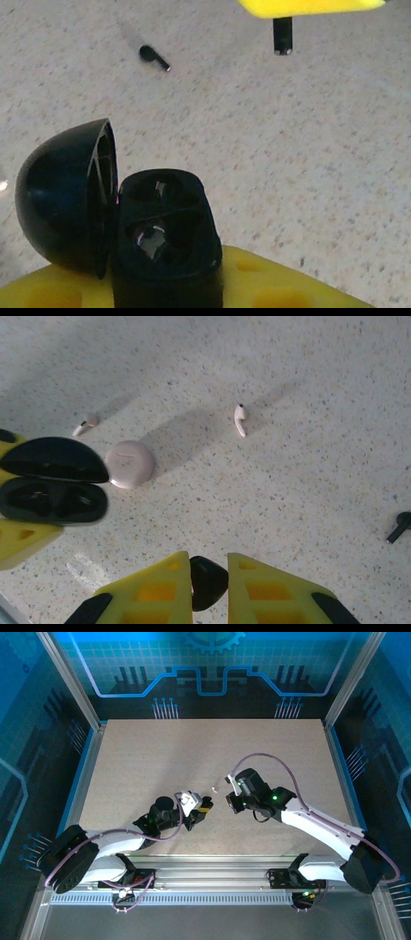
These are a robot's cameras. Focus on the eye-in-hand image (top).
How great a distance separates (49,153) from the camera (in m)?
0.070

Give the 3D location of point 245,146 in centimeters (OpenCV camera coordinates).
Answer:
(2.8, -0.6, 28.7)

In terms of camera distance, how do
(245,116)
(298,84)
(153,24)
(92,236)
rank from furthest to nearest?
1. (153,24)
2. (298,84)
3. (245,116)
4. (92,236)

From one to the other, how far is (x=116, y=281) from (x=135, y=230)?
1.2 cm

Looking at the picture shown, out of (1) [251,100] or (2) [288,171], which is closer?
(2) [288,171]

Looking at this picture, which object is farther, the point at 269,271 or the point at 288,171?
the point at 288,171

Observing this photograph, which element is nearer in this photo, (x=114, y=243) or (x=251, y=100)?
(x=114, y=243)

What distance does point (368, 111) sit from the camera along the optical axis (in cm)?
33.6

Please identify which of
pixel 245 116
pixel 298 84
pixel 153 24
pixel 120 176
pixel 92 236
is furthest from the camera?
pixel 153 24

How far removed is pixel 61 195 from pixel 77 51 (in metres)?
0.293

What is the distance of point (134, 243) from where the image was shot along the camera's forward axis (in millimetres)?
71

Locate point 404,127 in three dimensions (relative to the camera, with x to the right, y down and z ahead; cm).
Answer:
(15.7, -2.2, 32.9)

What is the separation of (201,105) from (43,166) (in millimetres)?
245

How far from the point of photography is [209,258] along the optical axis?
0.222ft

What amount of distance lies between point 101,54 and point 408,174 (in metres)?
0.255

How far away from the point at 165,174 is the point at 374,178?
0.226m

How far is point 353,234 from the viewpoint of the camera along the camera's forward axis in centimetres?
25.4

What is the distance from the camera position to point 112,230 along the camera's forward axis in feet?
0.252

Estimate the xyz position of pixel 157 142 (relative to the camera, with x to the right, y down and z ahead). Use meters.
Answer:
(-0.034, -0.008, 0.276)

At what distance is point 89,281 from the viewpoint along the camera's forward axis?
6.9cm

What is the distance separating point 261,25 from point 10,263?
0.316m

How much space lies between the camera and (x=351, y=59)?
0.383 metres

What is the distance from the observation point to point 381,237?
25.7 centimetres
